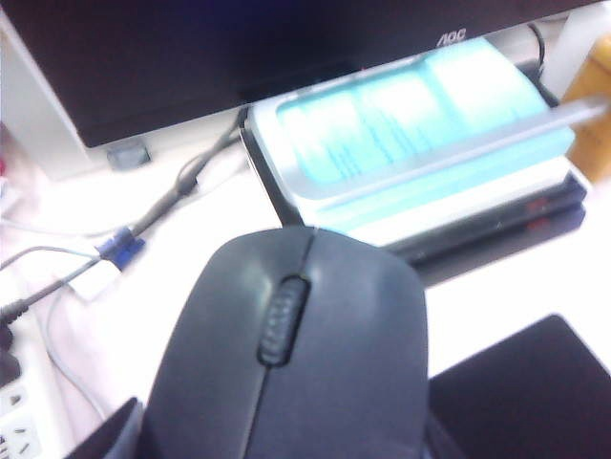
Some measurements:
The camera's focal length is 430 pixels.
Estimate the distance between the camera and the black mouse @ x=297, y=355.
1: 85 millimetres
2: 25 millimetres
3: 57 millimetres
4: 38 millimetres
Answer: 1
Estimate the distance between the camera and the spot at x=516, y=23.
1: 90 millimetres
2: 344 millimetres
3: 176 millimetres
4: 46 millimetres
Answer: 2
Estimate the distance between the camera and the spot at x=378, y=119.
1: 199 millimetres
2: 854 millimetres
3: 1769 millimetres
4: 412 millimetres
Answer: 4
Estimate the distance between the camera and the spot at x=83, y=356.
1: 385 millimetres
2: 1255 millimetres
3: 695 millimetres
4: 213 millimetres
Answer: 1
